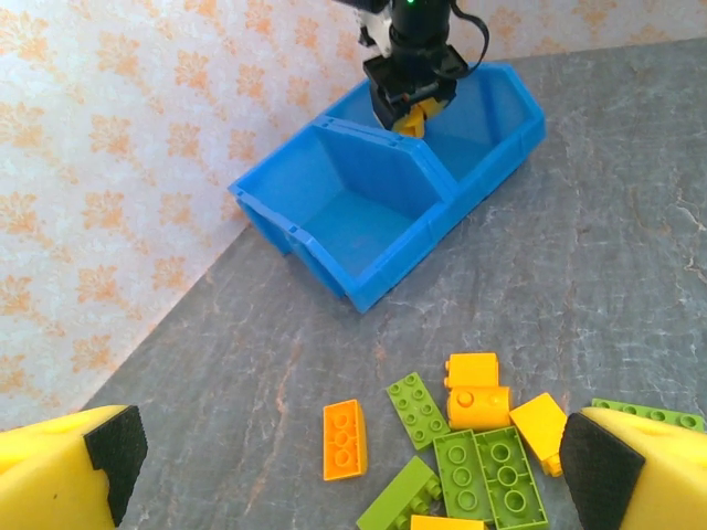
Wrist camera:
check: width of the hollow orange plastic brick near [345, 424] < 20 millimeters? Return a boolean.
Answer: false
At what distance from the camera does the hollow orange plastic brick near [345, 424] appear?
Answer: The camera is 37.1 centimeters from the hollow orange plastic brick near [345, 424].
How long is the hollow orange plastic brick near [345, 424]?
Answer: 6.1 centimeters.
